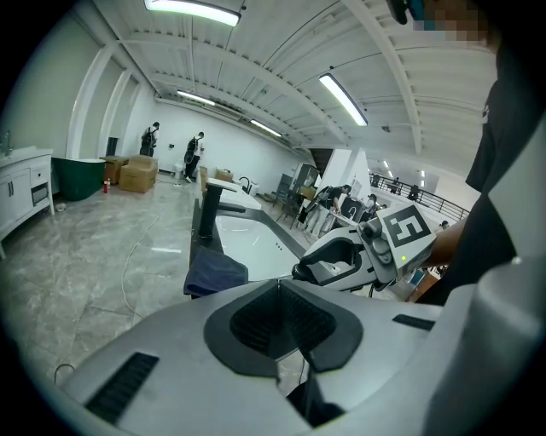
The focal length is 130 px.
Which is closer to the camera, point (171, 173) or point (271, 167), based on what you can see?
point (171, 173)

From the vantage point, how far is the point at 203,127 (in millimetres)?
3660

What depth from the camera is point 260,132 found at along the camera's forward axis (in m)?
4.372

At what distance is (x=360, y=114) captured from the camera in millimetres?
1454

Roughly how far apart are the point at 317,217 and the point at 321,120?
2338 mm

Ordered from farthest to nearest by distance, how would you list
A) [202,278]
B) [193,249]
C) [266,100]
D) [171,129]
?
[171,129] → [266,100] → [193,249] → [202,278]

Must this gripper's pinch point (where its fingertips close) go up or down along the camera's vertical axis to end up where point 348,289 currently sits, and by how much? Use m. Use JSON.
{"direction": "down", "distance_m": 0.043}

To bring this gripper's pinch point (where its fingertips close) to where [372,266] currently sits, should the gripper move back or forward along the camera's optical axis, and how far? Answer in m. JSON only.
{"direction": "forward", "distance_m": 0.039}

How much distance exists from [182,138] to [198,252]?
522.0 centimetres

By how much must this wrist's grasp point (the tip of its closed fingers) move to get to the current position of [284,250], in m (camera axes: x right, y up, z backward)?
(0.039, -0.103, -0.479)

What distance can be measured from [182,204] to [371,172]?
19.375 feet

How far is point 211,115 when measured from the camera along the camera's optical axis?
3.479 meters

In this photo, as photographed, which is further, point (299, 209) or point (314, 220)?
point (299, 209)

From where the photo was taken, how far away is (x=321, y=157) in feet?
13.580

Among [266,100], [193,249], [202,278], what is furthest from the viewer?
[266,100]

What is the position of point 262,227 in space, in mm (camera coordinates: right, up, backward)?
(-68, -58, -721)

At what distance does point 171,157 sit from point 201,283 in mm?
5316

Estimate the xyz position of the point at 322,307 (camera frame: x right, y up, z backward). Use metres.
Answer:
(0.027, -0.051, -0.062)

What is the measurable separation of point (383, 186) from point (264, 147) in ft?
15.709

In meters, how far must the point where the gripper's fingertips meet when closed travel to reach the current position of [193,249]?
0.325

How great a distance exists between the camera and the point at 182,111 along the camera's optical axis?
3.084 m

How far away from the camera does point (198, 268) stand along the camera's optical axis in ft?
0.845

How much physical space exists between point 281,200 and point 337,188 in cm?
221.9

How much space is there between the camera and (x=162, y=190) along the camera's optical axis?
2.390 metres

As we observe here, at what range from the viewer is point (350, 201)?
2927 mm

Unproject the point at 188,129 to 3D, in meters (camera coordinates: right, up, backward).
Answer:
(-2.992, 3.053, -3.460)

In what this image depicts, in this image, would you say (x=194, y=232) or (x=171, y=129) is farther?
(x=171, y=129)
